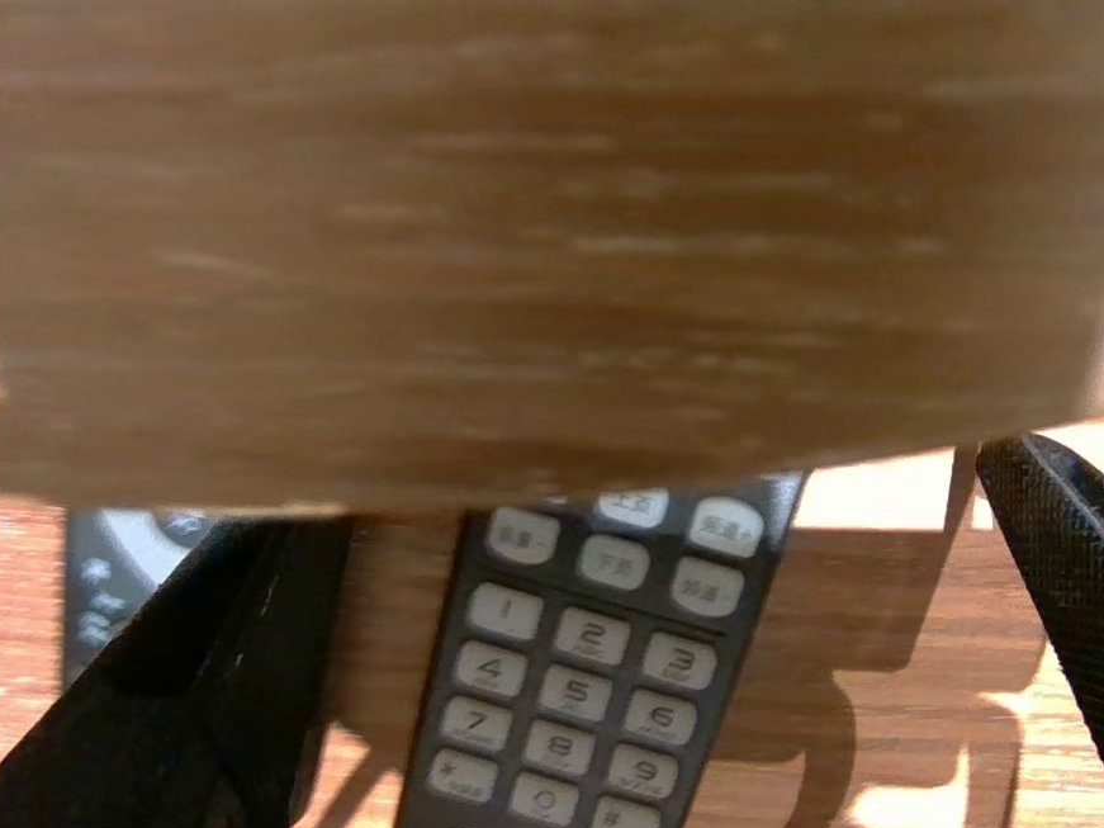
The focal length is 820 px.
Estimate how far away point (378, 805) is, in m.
0.17
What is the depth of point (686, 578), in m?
0.13
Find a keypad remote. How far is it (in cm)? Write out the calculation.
Position in the image: (609, 587)
Endpoints: (440, 631), (720, 718)
Apparent size = sqrt((720 - 440)^2 + (718 - 631)^2) = 293 px
Actual size ≈ 4.8 cm
Distance from the camera = focal length * actual size / apparent size = 820 * 4.8 / 293 = 13.4 cm
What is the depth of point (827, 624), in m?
0.15
